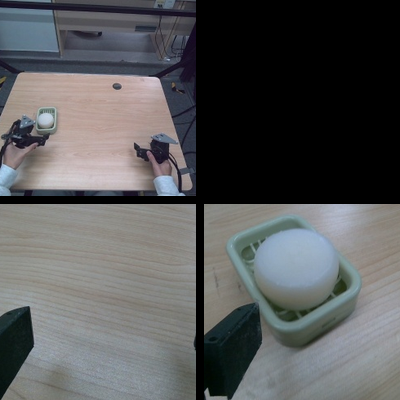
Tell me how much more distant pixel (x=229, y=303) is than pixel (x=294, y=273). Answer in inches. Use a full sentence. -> Behind pixel (x=294, y=273), at a greater camera distance, sits pixel (x=229, y=303), by 2.0 inches.
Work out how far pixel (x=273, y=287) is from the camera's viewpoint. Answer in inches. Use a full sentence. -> Along the camera's viewing axis, pixel (x=273, y=287) is 5.0 inches out.
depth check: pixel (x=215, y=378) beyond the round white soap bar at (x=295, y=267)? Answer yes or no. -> no
